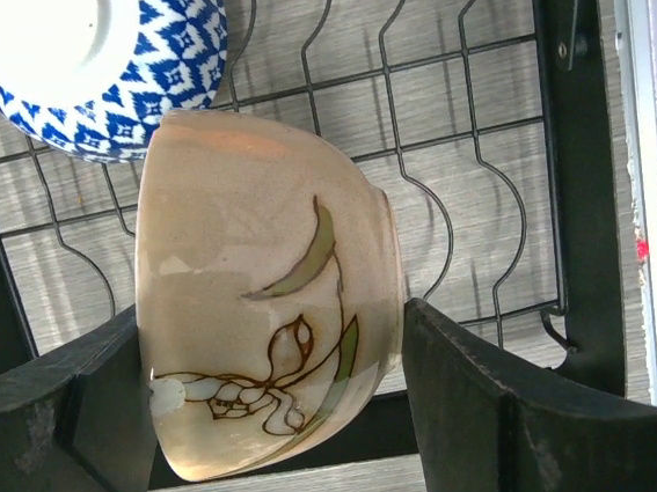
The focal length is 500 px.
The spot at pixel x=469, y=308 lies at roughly 0.275 m from the camera.
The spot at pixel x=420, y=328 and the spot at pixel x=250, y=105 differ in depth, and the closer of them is the spot at pixel x=420, y=328.
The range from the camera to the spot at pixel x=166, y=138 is 0.120 m.
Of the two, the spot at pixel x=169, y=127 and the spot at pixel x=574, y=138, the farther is the spot at pixel x=574, y=138.
